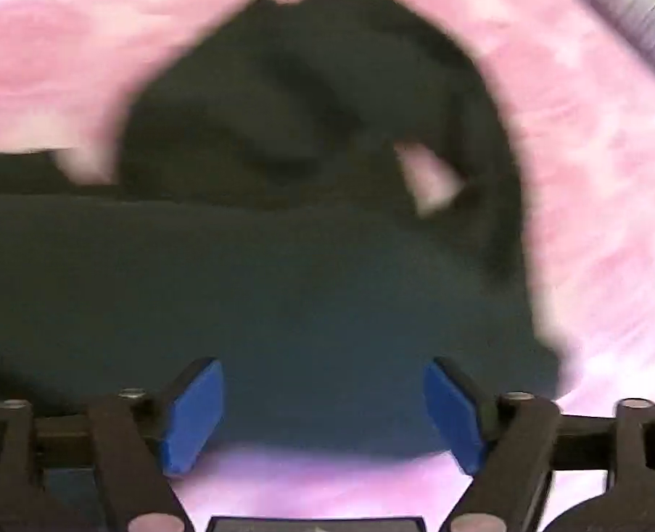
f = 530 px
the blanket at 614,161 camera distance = 40.8cm
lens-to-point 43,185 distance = 26.0cm
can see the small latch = no
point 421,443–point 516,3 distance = 41.5cm
